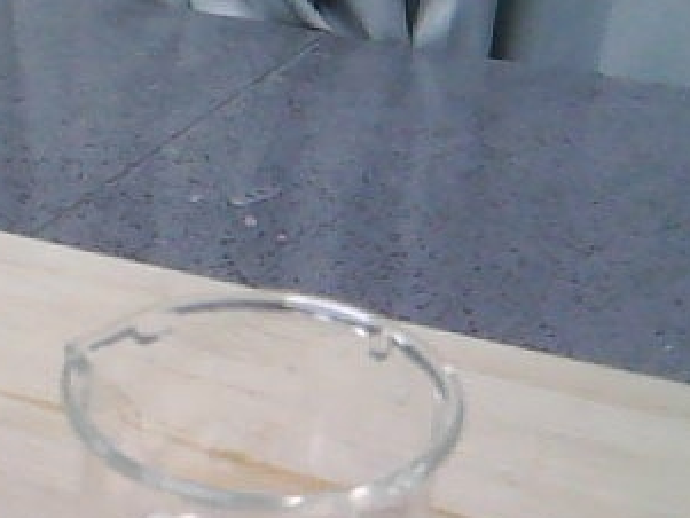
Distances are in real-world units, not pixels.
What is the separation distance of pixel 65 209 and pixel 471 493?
7.87 inches

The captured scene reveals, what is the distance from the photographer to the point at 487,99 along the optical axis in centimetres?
51.8

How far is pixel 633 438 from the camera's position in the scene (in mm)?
240

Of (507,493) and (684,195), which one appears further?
(684,195)

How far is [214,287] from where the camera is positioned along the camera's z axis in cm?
28.5

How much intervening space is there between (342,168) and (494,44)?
0.658 feet

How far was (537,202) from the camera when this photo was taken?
410mm

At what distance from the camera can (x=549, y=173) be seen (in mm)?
438

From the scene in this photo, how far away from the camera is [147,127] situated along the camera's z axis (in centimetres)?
44.6

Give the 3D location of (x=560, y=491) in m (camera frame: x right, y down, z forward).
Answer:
(0.041, 0.045, 0.220)

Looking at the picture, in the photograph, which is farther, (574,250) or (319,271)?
(574,250)

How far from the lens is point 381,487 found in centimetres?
13.8

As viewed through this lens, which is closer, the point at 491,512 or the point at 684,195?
the point at 491,512

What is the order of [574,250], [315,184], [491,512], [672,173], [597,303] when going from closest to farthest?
1. [491,512]
2. [597,303]
3. [574,250]
4. [315,184]
5. [672,173]

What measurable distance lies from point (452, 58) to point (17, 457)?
1.325 feet

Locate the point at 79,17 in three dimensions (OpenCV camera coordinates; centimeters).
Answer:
(-14.0, -12.7, 59.1)

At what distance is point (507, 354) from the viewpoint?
268 mm

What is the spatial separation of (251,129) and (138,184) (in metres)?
0.08

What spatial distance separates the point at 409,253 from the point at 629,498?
0.15m

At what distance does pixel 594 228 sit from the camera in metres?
0.39

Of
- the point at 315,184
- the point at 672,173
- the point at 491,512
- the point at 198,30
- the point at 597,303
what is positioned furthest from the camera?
the point at 198,30

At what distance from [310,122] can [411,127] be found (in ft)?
0.14

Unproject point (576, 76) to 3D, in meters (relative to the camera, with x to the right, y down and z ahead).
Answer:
(0.110, -0.087, 0.560)
